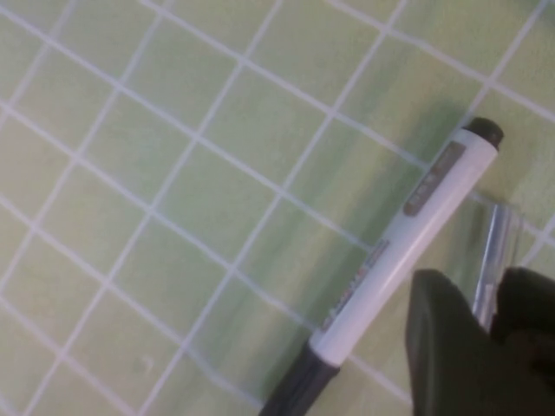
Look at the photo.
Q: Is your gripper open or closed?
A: The gripper looks open, with a gap between its dark fingers, though it is only partly in view.
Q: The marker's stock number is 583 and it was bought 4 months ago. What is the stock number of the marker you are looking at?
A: The marker's stock number is 583.
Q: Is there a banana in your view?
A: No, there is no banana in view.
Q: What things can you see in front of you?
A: I can see a white and black marker, a slim shiny silvery object, a green tiled surface with pale lines, and dark gripper parts at the lower right.
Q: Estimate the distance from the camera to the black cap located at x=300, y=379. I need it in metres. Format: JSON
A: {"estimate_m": 0.209}
